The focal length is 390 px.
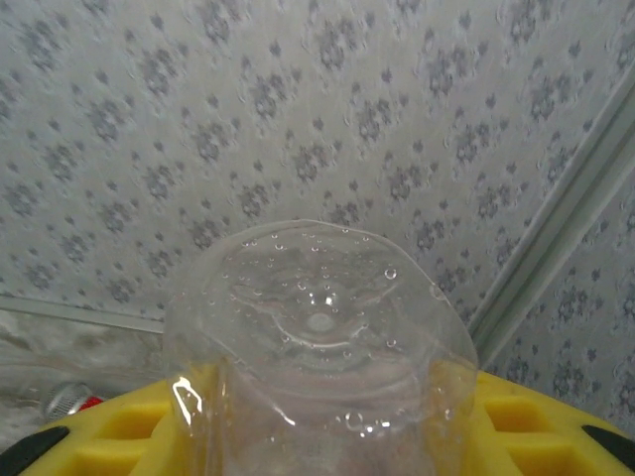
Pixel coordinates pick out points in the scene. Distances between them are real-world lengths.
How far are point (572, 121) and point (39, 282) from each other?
0.729 meters

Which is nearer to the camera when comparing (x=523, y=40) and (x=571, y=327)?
(x=523, y=40)

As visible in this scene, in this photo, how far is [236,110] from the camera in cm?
42.1

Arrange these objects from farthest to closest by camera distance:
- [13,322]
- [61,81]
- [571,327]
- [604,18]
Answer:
1. [13,322]
2. [571,327]
3. [61,81]
4. [604,18]

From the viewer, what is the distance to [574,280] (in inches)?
17.84

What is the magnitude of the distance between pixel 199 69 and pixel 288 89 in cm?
9.3

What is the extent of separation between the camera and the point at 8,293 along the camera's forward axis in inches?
22.58

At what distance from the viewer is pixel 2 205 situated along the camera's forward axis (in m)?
0.492

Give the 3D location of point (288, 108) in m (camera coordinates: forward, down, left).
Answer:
(0.419, -0.141, 0.033)

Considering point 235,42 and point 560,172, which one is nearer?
point 235,42

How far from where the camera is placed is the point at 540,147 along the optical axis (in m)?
0.436

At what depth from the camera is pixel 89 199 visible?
19.11 inches

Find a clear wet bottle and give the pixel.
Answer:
[322,317]

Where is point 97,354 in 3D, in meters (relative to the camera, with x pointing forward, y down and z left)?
(0.516, 0.156, 0.297)

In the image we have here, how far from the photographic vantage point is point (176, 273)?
0.549 m

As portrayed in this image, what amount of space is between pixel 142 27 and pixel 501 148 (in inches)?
15.75

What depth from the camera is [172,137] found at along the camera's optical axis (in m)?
0.438

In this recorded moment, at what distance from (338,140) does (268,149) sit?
0.081 meters
